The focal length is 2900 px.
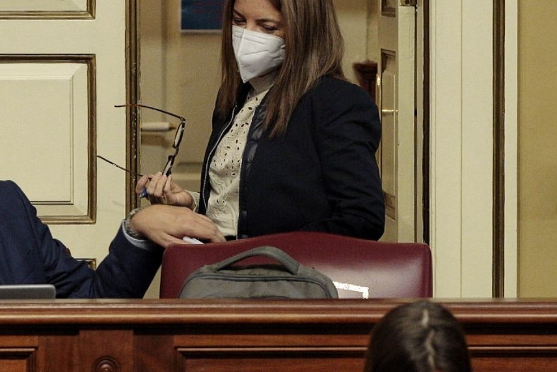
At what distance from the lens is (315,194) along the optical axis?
7257 mm

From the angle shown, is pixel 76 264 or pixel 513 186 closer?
pixel 76 264

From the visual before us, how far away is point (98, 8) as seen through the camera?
32.6ft

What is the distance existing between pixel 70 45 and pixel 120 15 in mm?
197

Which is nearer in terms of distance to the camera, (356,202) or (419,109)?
(356,202)

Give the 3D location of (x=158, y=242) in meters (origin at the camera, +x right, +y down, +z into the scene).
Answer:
(-0.28, 0.13, 6.88)

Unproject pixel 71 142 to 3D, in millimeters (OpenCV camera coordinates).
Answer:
(-707, -149, 9927)

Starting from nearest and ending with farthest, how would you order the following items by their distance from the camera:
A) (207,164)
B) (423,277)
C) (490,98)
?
(423,277) < (207,164) < (490,98)

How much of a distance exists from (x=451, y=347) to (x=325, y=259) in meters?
2.24

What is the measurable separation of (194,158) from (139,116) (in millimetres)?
2995

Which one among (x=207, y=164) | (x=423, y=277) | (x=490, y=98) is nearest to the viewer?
(x=423, y=277)

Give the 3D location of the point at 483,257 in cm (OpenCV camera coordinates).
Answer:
(68, 24, 968)

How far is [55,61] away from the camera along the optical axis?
994 cm

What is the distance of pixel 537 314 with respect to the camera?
17.8 ft

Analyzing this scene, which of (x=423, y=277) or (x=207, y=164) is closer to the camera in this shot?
(x=423, y=277)

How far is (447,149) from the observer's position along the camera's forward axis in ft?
31.7

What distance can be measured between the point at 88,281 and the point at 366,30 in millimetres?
5891

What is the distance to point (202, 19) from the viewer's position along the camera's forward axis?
1338 centimetres

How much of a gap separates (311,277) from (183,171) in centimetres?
747

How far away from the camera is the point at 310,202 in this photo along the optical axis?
725 cm

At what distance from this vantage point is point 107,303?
5512 millimetres

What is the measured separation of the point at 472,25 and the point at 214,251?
3421mm

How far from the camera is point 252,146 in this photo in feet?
24.1
